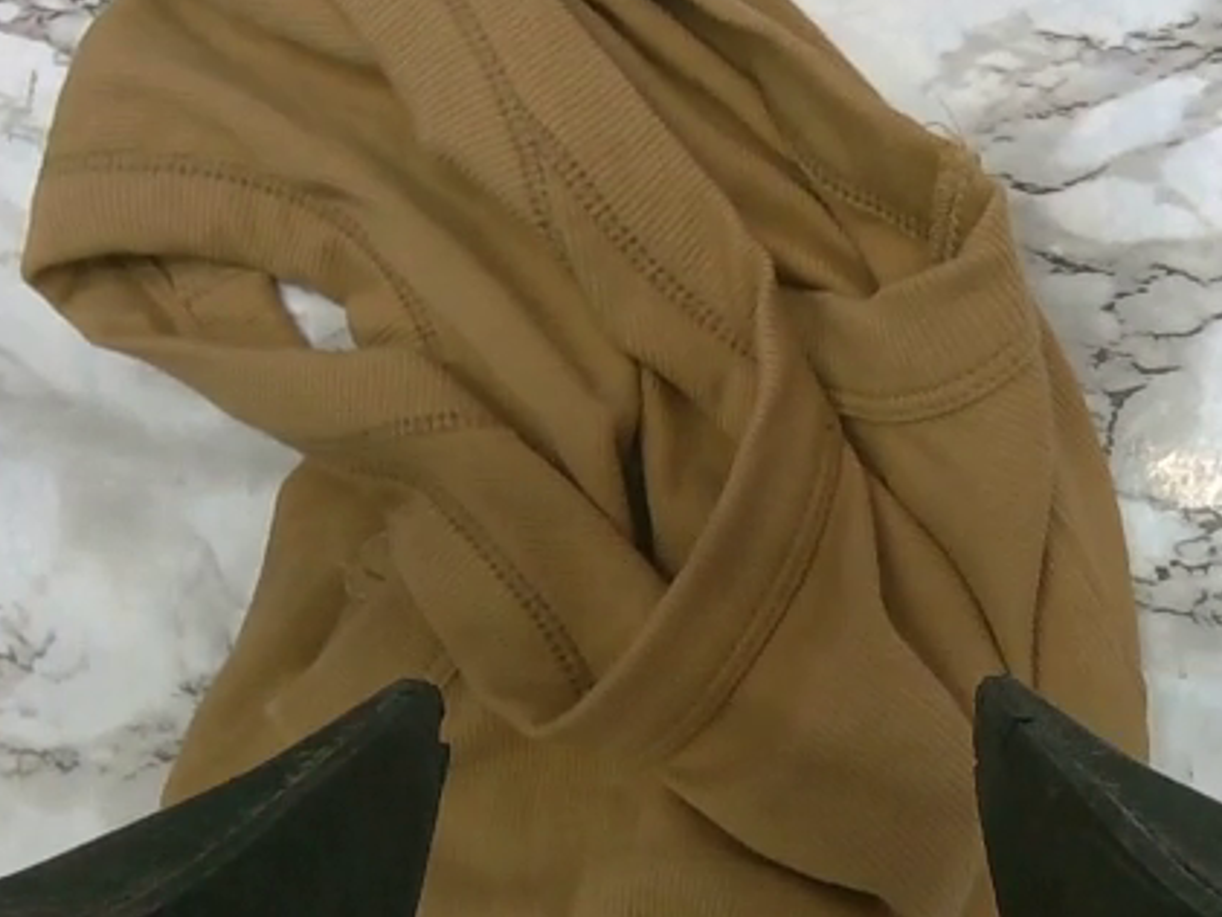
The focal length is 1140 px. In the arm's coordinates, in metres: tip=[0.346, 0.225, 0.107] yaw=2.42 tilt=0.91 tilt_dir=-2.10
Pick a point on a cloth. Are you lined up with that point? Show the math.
Cloth: pixel (703, 465)
Spot straight below the gripper: (791, 670)
Error right in the image ≈ -0.022 m
Error up in the image ≈ 0.040 m
Image right, in the arm's axes = (cos(yaw), sin(yaw)) = (cos(2.42), sin(2.42)) = (-0.751, 0.661)
Image up, in the arm's axes = (-sin(yaw), cos(yaw)) = (-0.661, -0.751)
Move = error right × image right + error up × image up = -0.022 × (-0.751, 0.661) + 0.040 × (-0.661, -0.751) = (-0.010, -0.045) m
New position = tip + move = (0.346, 0.225) + (-0.010, -0.045) = (0.336, 0.180) m
Length of the move = √((-0.010)² + (-0.045)²) = 0.046 m
Lined up (within 0.02 m)? 0.046 ≥ 0.02, so no
